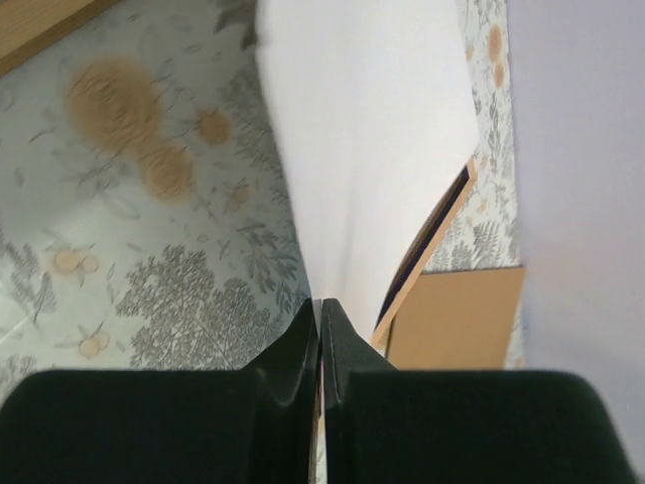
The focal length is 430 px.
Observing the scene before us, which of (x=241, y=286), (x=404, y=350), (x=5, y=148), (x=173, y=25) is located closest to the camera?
(x=5, y=148)

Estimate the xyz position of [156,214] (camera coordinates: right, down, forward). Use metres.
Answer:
(-0.090, -0.015, 0.237)

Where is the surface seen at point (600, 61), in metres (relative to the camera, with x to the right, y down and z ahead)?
(0.313, -0.203, 0.479)

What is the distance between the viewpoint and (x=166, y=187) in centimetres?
23.8

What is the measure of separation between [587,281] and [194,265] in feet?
2.111

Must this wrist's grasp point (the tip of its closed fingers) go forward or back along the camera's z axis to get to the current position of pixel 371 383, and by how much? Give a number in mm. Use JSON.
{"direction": "back", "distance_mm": 116}

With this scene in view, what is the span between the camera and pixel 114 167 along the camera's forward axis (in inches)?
8.49

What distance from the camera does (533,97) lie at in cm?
55.1

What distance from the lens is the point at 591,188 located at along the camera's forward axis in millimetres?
574

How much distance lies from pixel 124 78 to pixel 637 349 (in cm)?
81.2

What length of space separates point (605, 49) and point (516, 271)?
0.355 metres

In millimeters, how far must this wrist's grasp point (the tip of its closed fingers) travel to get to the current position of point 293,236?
170

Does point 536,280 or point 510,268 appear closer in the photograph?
point 510,268

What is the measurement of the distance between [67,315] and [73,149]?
3.13 inches

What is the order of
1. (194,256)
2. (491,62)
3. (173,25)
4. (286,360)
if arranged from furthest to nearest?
(491,62) → (194,256) → (173,25) → (286,360)

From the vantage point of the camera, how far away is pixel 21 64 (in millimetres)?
180

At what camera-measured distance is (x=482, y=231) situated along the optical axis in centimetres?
57.7

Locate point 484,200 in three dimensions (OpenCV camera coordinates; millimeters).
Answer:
(212, -55, 564)

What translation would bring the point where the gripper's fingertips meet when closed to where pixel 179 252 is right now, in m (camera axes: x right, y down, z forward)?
(-0.083, -0.014, 0.102)

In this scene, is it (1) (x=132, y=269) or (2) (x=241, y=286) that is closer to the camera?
(1) (x=132, y=269)

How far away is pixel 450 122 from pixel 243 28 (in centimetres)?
26.3

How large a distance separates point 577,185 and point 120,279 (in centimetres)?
58.6

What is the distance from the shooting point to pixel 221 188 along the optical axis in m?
0.263

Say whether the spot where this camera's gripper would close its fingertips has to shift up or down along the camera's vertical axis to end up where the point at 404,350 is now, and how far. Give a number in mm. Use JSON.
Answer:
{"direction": "down", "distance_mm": 99}

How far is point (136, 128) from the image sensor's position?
220 millimetres

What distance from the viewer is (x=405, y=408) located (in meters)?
0.032
